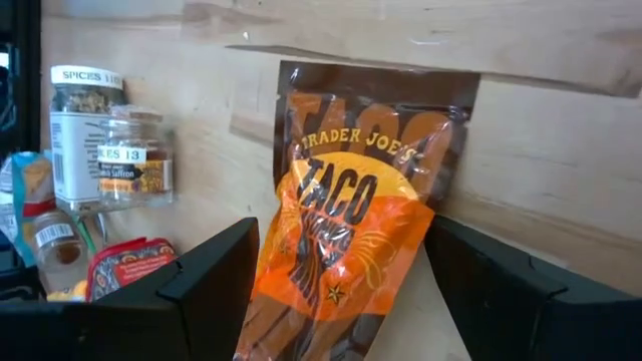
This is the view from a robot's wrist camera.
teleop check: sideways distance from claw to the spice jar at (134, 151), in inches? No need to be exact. left 5 inches
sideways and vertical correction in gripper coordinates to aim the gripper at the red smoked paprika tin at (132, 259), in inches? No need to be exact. left 5 inches / down 2 inches
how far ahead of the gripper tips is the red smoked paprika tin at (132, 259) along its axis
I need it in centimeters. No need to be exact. 7 centimeters
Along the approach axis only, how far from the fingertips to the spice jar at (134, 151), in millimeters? 86 millimeters
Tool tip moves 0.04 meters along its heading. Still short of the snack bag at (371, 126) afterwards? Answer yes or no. no
